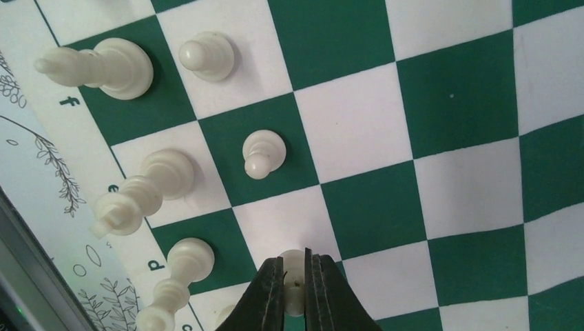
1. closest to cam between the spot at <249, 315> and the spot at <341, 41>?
the spot at <249, 315>
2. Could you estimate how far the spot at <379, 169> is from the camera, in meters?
0.114 m
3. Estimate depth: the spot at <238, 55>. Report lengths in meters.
0.102 m
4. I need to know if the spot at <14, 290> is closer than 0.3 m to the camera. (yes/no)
yes
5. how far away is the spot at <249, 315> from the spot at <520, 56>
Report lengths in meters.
0.117 m
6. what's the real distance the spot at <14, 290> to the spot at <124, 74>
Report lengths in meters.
0.122 m
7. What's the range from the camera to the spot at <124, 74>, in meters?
0.093 m
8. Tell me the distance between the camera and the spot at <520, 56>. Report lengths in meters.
0.100 m
